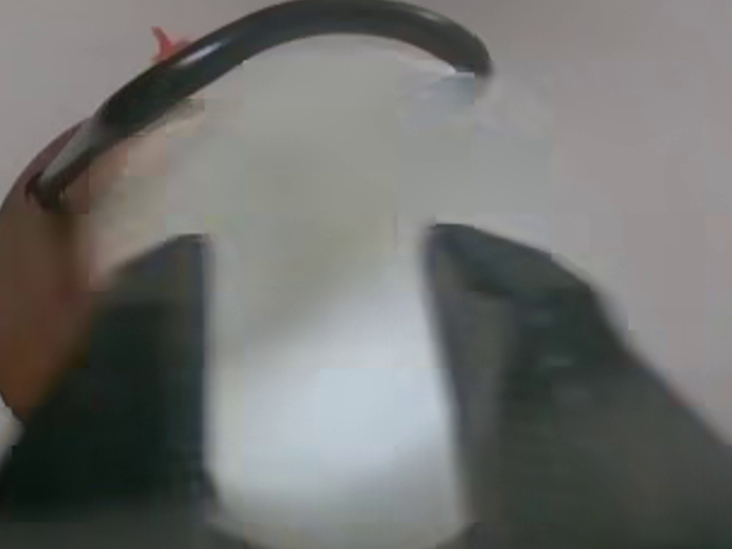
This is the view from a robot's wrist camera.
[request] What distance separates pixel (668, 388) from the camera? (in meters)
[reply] 0.076 m from the camera.
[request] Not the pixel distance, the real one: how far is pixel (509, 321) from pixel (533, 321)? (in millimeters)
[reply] Just about 2 mm.
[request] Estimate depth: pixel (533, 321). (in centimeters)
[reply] 8.0 cm from the camera.
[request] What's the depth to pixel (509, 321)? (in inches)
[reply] Roughly 3.2 in from the viewpoint.
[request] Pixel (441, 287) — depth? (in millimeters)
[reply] Approximately 91 mm.
